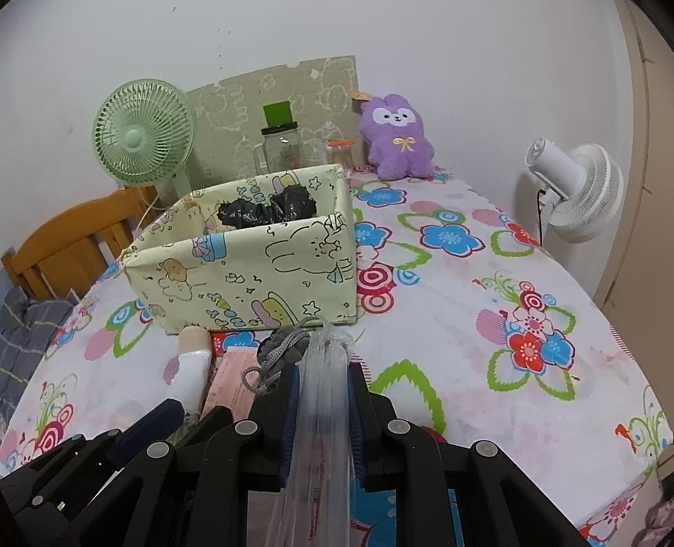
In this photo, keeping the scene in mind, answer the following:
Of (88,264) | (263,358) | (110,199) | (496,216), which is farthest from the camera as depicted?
(88,264)

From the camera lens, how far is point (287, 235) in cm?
18.3

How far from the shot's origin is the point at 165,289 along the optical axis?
0.210m

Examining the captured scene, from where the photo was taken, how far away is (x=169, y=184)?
0.637 m

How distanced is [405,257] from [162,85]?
1.578ft

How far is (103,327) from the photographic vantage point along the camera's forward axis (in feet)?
0.916

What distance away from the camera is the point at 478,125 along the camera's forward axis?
615 mm

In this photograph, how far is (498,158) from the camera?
664mm

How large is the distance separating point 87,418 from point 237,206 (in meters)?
0.269

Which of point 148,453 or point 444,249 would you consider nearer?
point 148,453

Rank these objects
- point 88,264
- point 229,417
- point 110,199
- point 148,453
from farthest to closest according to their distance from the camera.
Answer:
1. point 88,264
2. point 110,199
3. point 229,417
4. point 148,453

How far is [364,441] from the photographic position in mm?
70

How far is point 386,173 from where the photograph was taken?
0.535 metres

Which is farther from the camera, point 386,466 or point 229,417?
point 229,417

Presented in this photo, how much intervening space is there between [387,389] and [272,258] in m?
0.119

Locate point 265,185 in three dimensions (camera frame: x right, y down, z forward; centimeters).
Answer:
(-8.0, -10.2, 31.1)

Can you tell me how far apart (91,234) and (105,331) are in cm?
64.4

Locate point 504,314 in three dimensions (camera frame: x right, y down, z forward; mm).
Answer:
(147, 32, 220)

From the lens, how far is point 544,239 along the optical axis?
0.617m

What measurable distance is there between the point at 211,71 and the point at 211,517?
0.749 meters

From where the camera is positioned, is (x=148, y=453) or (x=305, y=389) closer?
(x=148, y=453)

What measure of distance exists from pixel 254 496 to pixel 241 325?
0.142 meters

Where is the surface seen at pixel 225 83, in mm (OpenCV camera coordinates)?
(-248, -451, 525)
